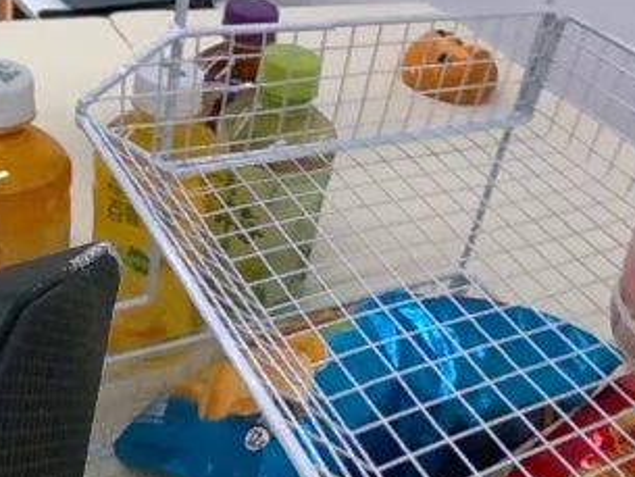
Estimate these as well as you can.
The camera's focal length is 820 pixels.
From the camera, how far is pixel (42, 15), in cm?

94.5 centimetres.

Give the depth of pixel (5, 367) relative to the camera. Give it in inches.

It's roughly 2.7 inches from the lens.

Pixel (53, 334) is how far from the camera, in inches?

Around 3.1 inches.

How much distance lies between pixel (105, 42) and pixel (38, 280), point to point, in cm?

They're about 68.0 centimetres apart.

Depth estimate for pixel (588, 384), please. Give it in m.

Around 0.363 metres.

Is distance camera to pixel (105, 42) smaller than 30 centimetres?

no

